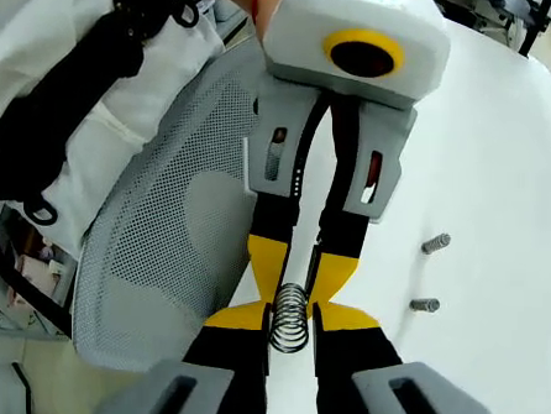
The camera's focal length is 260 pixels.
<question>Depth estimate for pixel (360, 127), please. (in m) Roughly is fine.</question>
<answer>Somewhere near 0.12 meters.</answer>
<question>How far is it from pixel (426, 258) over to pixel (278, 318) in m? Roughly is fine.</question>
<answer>Roughly 0.26 meters in a straight line.</answer>
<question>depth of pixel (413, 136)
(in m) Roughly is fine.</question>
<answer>Somewhere near 0.35 meters.</answer>
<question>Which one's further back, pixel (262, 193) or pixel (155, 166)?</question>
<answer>Farther: pixel (155, 166)</answer>
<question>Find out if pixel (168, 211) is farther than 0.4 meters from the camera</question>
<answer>nope</answer>
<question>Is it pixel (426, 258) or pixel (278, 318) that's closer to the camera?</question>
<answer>It's pixel (278, 318).</answer>
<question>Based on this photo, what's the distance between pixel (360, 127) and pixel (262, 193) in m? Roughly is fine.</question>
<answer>Roughly 0.06 meters.</answer>
